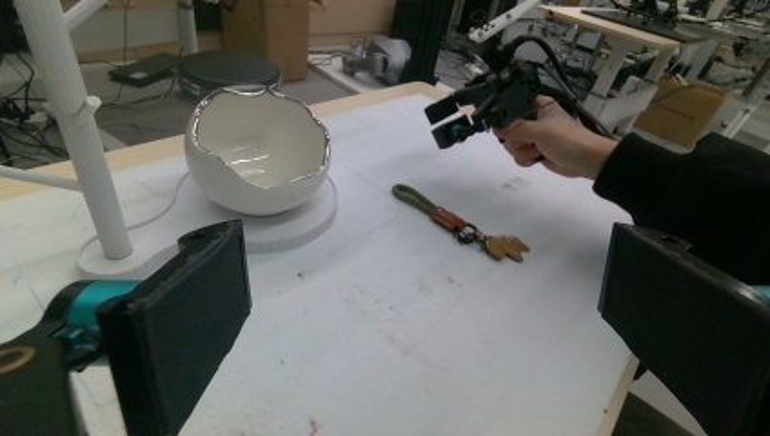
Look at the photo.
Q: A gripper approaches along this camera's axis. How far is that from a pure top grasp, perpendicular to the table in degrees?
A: 52
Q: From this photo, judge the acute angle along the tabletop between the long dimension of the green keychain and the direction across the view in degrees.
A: 32
